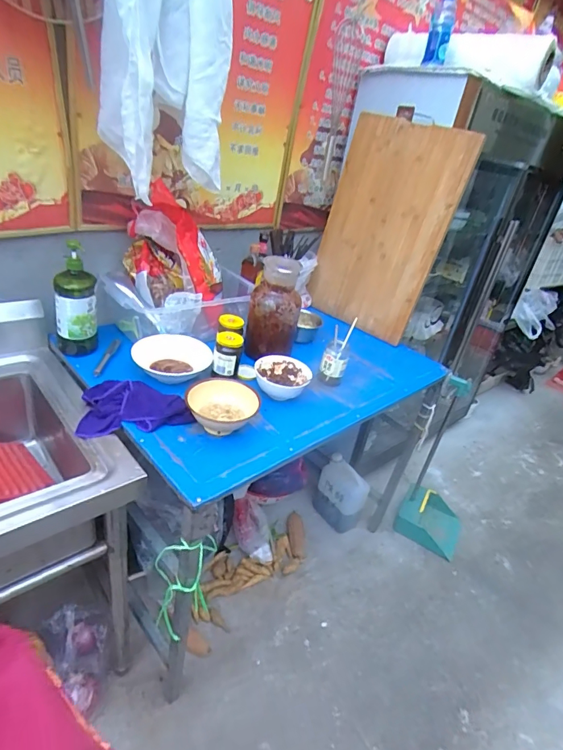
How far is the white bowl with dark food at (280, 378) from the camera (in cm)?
110.2
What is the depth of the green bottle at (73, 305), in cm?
104.5
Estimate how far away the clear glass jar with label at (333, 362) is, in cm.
115.7
